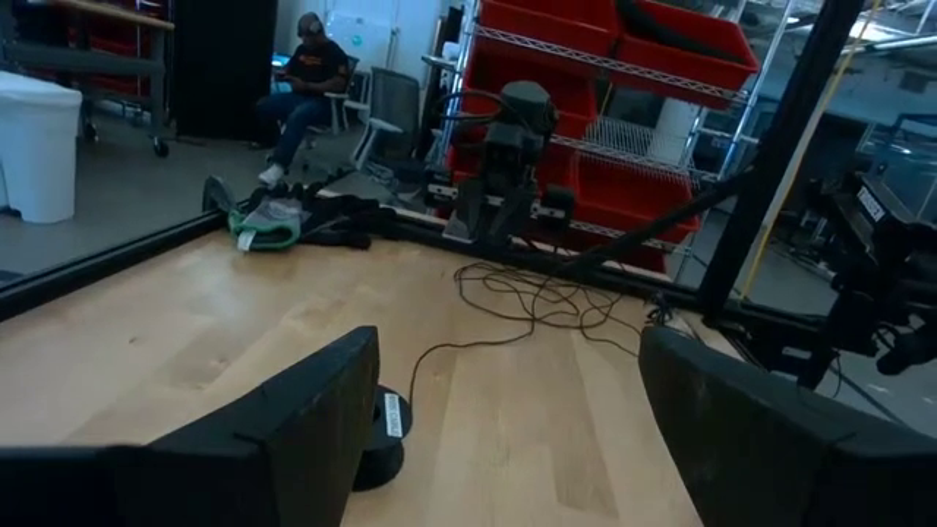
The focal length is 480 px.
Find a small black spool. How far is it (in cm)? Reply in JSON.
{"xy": [382, 456], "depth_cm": 28.8}
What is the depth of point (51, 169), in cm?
224.5
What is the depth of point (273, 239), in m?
0.58
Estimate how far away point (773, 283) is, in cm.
339.3
